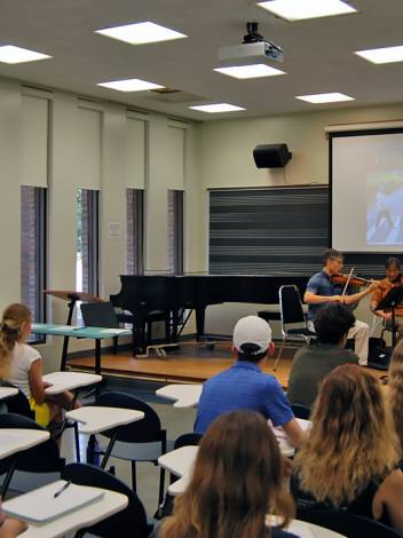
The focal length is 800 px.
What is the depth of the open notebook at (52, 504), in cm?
257.4
